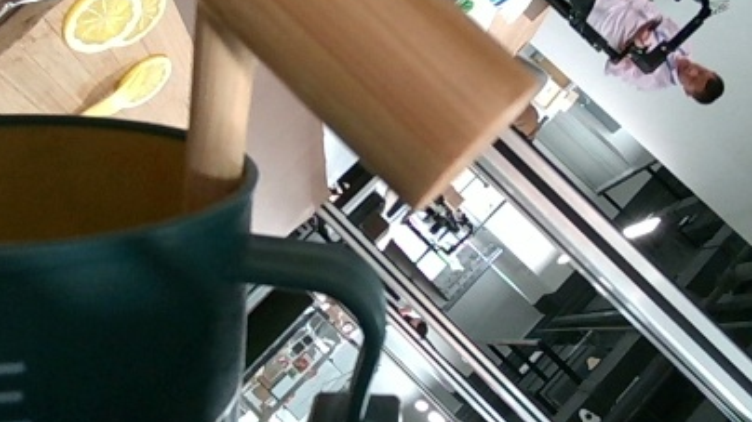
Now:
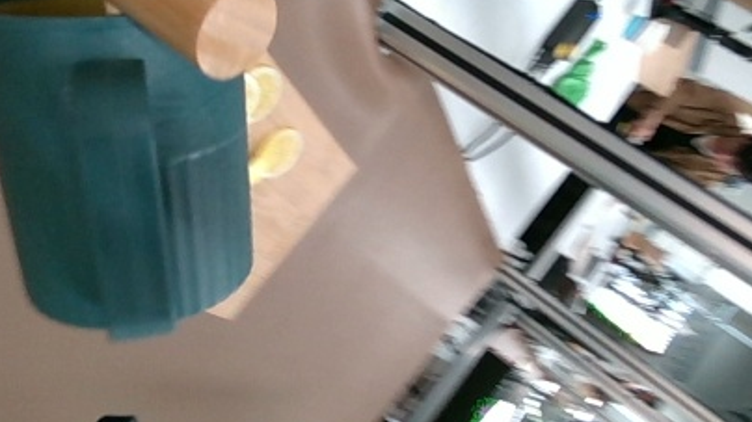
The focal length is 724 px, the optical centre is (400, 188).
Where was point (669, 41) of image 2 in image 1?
[527, 12]
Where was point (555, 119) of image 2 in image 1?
hidden
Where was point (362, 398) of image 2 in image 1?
hidden
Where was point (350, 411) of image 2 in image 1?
hidden
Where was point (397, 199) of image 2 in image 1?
[246, 134]
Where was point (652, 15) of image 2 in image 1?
out of view
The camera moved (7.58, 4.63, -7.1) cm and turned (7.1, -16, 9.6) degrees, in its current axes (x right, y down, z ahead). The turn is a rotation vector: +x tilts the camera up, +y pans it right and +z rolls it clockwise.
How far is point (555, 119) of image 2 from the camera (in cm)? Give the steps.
Match in image 1: hidden, so can't triangulate
Depth by eye ≈ 67.1 cm
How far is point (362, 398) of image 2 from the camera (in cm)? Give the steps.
Match in image 1: hidden, so can't triangulate
Depth by eye ≈ 160.1 cm
